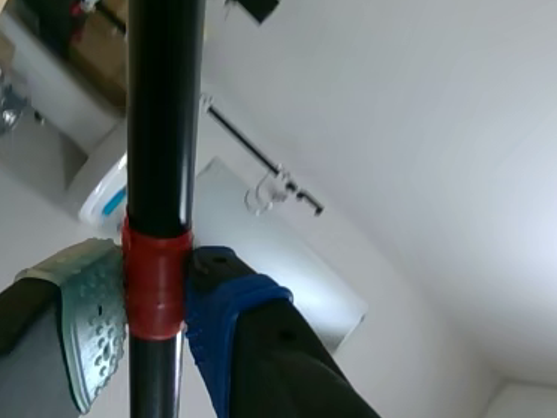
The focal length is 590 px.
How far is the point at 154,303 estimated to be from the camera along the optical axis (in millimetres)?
119

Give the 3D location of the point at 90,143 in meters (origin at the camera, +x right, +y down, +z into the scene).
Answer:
(-0.714, -0.252, 2.183)

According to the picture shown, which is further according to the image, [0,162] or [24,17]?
[0,162]

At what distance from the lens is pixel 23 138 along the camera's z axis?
2303mm

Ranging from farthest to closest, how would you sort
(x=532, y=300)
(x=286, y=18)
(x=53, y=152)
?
(x=53, y=152) → (x=532, y=300) → (x=286, y=18)

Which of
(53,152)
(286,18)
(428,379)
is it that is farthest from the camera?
(428,379)

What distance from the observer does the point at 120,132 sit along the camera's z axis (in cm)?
210.1

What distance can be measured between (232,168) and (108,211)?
561mm

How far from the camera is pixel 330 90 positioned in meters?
1.991

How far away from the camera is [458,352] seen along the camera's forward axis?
266.2 centimetres

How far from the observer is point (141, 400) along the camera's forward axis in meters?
0.130

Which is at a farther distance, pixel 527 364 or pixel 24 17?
pixel 527 364

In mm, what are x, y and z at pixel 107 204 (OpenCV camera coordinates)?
(-654, -18, 2187)

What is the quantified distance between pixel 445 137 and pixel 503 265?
0.566 metres

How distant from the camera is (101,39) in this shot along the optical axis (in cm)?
207.3

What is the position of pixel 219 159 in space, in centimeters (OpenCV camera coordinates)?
(-25.3, -20.7, 248.8)

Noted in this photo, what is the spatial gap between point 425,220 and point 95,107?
50.32 inches

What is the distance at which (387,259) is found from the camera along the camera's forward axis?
2621 mm

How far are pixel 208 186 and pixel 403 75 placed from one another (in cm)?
101.9

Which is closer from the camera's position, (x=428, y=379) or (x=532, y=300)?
(x=532, y=300)

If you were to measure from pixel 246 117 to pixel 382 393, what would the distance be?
131.2 centimetres

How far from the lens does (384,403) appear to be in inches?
99.53

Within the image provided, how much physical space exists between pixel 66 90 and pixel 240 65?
0.645 meters
